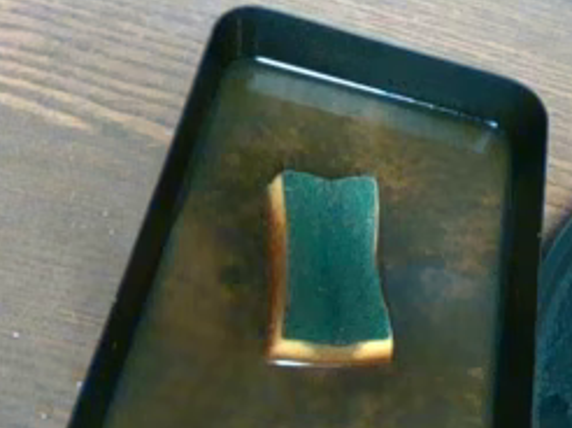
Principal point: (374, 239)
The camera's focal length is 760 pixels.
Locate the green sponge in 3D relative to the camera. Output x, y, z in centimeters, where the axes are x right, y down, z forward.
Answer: -2.0, 3.5, 33.9
